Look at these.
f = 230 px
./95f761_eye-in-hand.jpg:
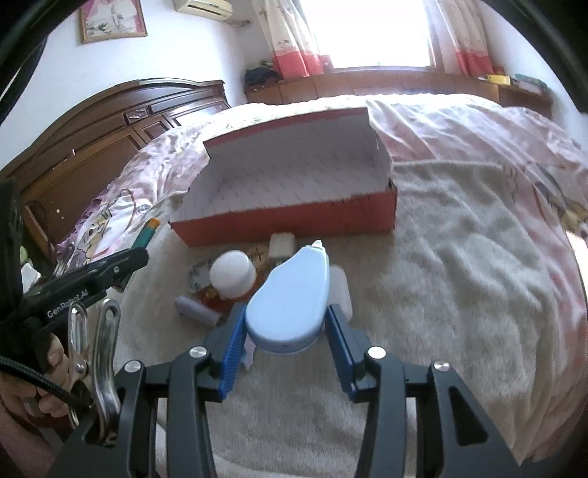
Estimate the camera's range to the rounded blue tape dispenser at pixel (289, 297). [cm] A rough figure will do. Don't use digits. Twelve centimetres
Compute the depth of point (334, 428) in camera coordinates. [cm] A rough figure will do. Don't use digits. Twelve centimetres
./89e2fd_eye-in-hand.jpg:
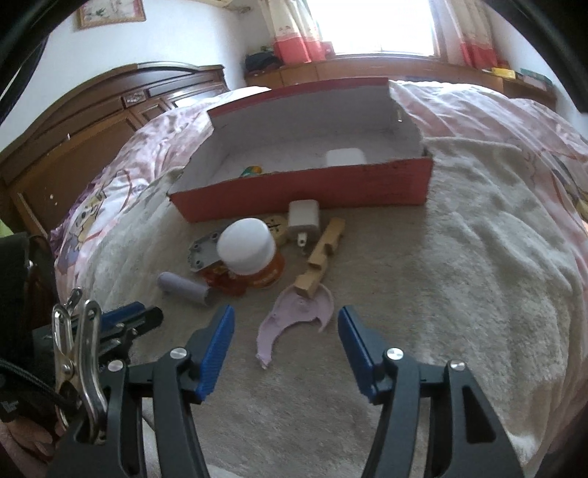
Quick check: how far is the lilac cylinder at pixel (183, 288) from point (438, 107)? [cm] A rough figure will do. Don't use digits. Fifty centimetres
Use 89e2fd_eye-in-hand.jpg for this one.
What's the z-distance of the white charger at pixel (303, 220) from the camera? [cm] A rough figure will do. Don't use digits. Eighteen centimetres
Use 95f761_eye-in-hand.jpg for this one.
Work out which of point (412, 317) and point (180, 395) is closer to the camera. Point (180, 395)
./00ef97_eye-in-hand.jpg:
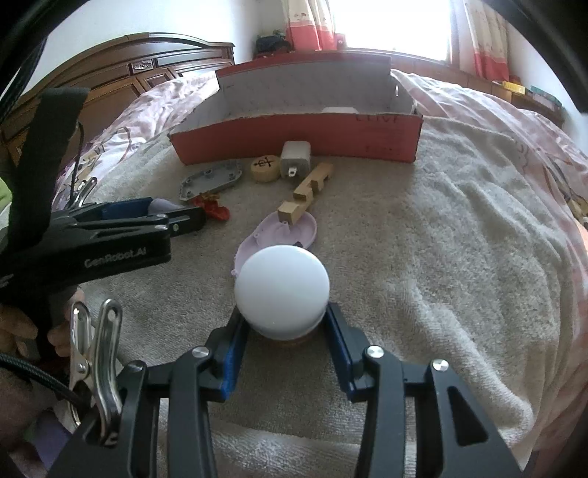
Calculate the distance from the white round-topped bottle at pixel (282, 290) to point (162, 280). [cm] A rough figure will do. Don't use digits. Eleven centimetres
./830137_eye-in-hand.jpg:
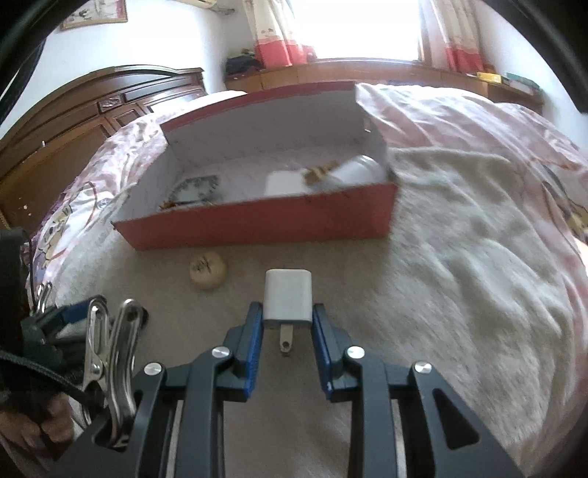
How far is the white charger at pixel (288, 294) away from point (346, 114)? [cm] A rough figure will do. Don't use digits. Twenty-three centimetres
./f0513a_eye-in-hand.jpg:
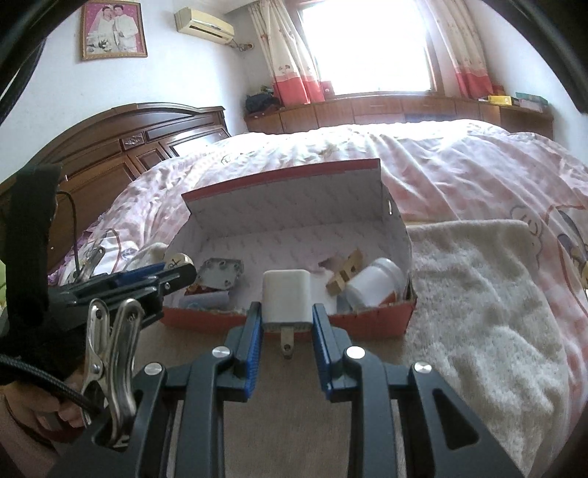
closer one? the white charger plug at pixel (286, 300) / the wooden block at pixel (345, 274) The white charger plug
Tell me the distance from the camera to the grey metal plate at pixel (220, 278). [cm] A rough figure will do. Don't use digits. Twenty-five centimetres
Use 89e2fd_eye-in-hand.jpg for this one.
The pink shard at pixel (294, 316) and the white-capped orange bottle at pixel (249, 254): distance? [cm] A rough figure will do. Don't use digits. Five centimetres
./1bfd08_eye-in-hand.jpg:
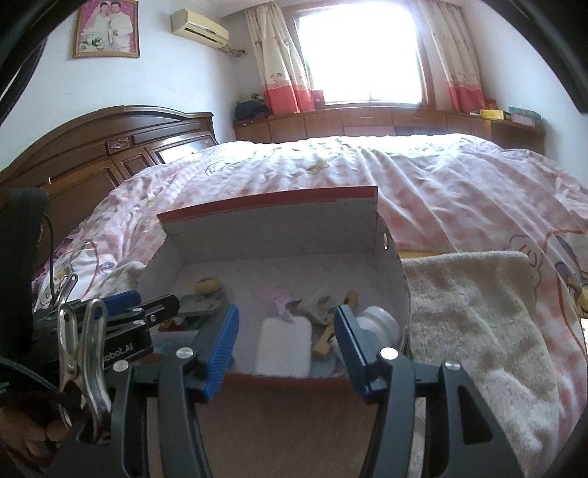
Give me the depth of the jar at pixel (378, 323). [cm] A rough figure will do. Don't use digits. Fifteen centimetres
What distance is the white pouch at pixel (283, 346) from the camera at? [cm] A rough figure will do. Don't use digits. Sixteen centimetres
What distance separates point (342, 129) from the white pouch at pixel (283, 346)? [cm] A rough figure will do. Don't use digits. Two hundred twenty-nine centimetres
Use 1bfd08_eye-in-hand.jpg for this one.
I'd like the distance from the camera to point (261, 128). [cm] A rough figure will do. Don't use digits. Two hundred fourteen centimetres
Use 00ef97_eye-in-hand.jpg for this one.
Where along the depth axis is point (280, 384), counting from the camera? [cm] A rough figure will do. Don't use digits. Ten centimetres
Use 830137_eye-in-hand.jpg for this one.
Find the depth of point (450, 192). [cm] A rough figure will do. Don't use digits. Eighteen centimetres
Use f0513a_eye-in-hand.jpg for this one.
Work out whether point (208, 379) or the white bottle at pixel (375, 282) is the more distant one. The white bottle at pixel (375, 282)
